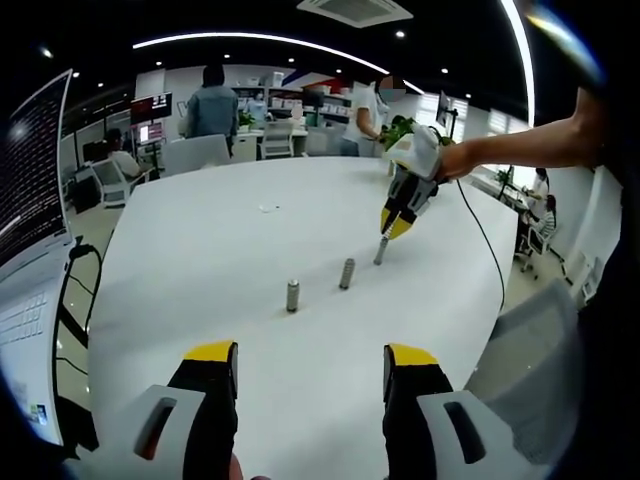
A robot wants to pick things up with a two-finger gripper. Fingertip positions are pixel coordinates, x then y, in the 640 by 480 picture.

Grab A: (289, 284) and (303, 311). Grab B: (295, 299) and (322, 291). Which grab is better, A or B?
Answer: A

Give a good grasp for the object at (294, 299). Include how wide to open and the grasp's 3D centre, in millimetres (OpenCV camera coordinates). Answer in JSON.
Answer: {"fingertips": [[278, 303], [306, 294]], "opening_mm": 43, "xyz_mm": [-30, 68, 284]}

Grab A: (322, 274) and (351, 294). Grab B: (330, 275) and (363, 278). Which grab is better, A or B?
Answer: B

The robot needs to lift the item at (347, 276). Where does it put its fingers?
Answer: [[333, 267], [361, 285]]

